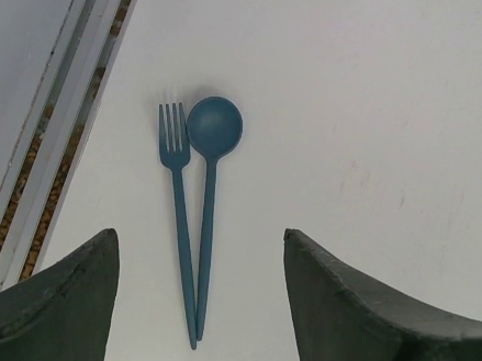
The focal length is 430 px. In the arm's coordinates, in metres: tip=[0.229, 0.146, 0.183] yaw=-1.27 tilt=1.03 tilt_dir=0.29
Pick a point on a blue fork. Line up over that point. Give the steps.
Blue fork: at (175, 148)
Where the gripper would land: (196, 247)
Error right in the image ~ -0.016 m
Error up in the image ~ 0.073 m
Image right, in the arm's axes = (cos(yaw), sin(yaw)) = (cos(-1.27), sin(-1.27)) = (0.296, -0.955)
Image up, in the arm's axes = (-sin(yaw), cos(yaw)) = (0.955, 0.296)
Move = error right * image right + error up * image up = -0.016 * (0.296, -0.955) + 0.073 * (0.955, 0.296) = (0.065, 0.037) m
Goal = tip + move = (0.229, 0.146) + (0.065, 0.037) = (0.294, 0.183) m
Length of the move = sqrt(0.065**2 + 0.037**2) = 0.075 m
Lined up to begin with (within 0.02 m)? 0.075 >= 0.02, so no
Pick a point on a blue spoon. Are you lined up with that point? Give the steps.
Blue spoon: at (214, 121)
Where the gripper would land: (196, 247)
Error right in the image ~ 0.013 m
Error up in the image ~ 0.091 m
Image right, in the arm's axes = (cos(yaw), sin(yaw)) = (cos(-1.27), sin(-1.27)) = (0.296, -0.955)
Image up, in the arm's axes = (-sin(yaw), cos(yaw)) = (0.955, 0.296)
Move = error right * image right + error up * image up = 0.013 * (0.296, -0.955) + 0.091 * (0.955, 0.296) = (0.091, 0.015) m
Goal = tip + move = (0.229, 0.146) + (0.091, 0.015) = (0.320, 0.161) m
Length of the move = sqrt(0.091**2 + 0.015**2) = 0.092 m
Lined up (within 0.02 m)? 0.092 >= 0.02, so no
